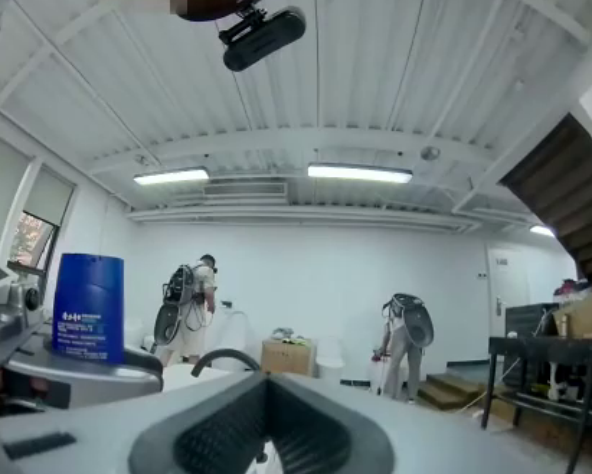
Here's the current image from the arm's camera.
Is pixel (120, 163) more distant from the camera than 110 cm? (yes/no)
Yes
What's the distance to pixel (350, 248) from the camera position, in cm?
Around 343.6 cm
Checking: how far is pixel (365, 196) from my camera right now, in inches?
Around 133.4 in
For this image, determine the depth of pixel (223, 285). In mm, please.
Around 3325 mm
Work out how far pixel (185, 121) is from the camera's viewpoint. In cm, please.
Around 212.2 cm
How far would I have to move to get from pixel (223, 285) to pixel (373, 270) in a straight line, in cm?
Around 240.3 cm
